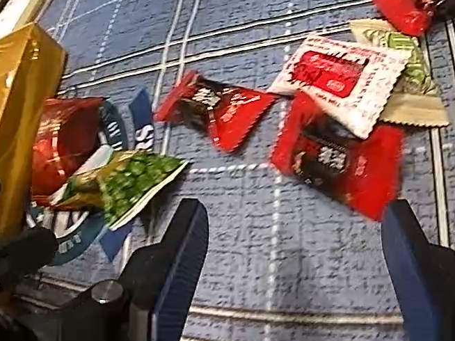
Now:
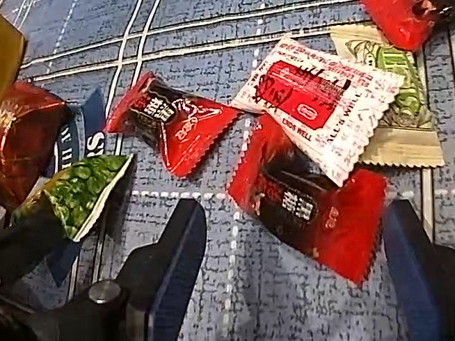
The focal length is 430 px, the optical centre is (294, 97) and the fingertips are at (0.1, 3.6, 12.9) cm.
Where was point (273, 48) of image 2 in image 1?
[302, 43]
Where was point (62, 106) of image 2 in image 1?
[109, 107]
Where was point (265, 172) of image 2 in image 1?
[304, 134]
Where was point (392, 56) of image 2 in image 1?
[400, 39]
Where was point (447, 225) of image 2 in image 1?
[454, 171]
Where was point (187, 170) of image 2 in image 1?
[233, 146]
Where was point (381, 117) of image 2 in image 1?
[395, 83]
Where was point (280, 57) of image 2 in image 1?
[309, 48]
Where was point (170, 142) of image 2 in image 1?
[217, 124]
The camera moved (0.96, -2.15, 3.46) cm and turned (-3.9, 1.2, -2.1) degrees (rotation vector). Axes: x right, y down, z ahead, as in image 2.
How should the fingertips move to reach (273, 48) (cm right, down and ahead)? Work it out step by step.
In image 1: (302, 43)
Lens distortion: small
With the camera's turn undone = (302, 43) rotated by (3.9, -1.2, 2.1) degrees = (296, 13)
Shift in y = 13 - 48 = -35 px
Pixels from centre = 13 - 97 = -84 px
Depth = (focal length * move down - pixels from centre * move ahead) / shift = (430 * (-2.15) - (-84) * 3.46) / (-35) = (-924.5 - (-290.64)) / (-35) = -633.86 / (-35) = 18.1 cm
Right of the camera = (x - centre x) * depth / focal length = (273 - 294) * 18.1 / 430 = -0.9 cm
Down from the camera = (y - centre y) * depth / focal length = (48 - 97) * 18.1 / 430 = -2.1 cm
From the fingertips = (right, down, depth) - fingertips = (-0.9, -2.1, 18.1) - (0.1, 3.6, 12.9) = (-1.0, -5.7, 5.2) cm
Between the fingers? no
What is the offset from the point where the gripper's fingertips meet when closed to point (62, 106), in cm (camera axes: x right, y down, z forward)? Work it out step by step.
In image 1: (109, 107)
Lens distortion: too large to triangulate
Depth by eye ≈ 21.5 cm
Right of the camera ≈ -13.0 cm
Down from the camera ≈ 0.5 cm
From the fingertips = (right, down, depth) - fingertips = (-13.0, 0.5, 21.5) - (0.1, 3.6, 12.9) = (-13.1, -3.1, 8.6) cm
Between the fingers? no
